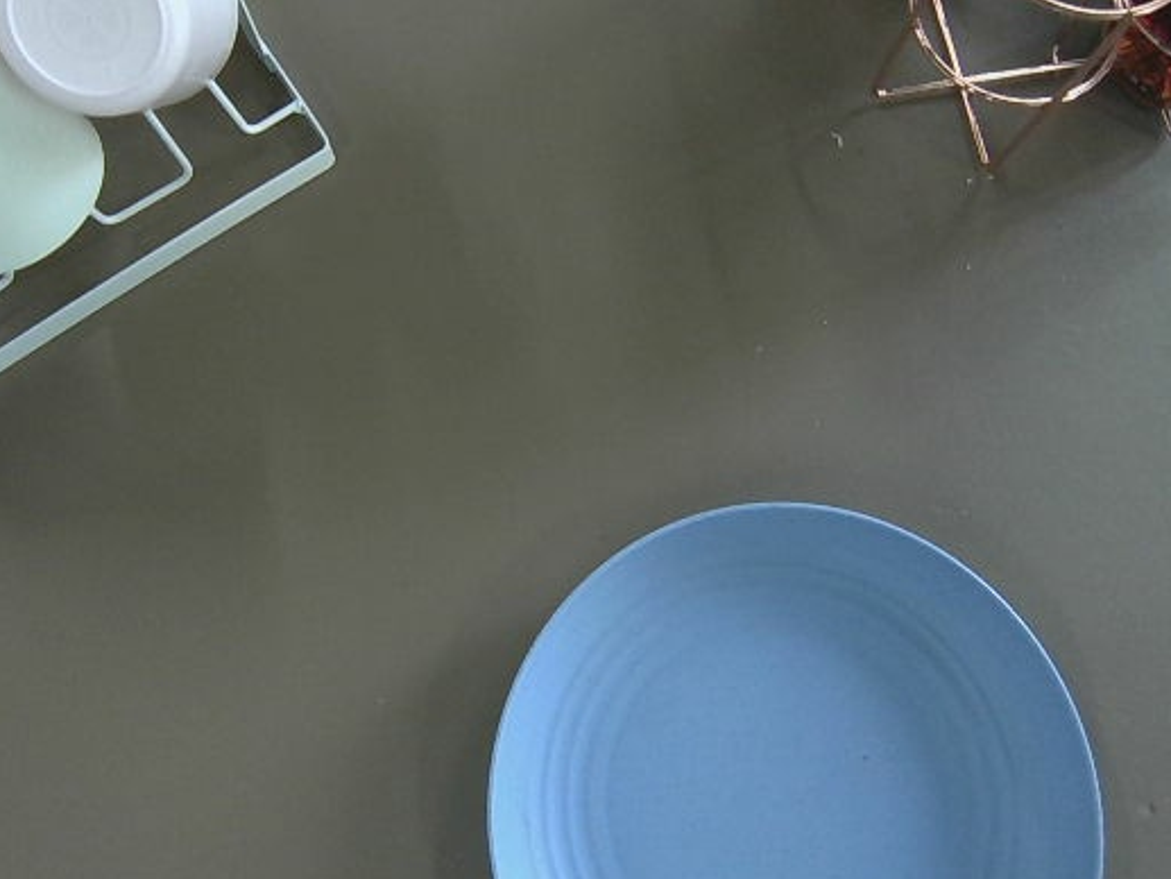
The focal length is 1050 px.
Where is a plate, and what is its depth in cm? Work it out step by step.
Location: (796, 753)
Endpoints: (497, 739), (1090, 739)
Span in pixels = 1090 - 497 = 593 px
True span ≈ 22.4 cm
Depth = focal length × true span / span in pixels = 1050 × 22.4 / 593 = 39.7 cm
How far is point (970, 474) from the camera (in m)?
0.443
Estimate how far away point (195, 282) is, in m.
0.460
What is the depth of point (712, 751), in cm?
41.6
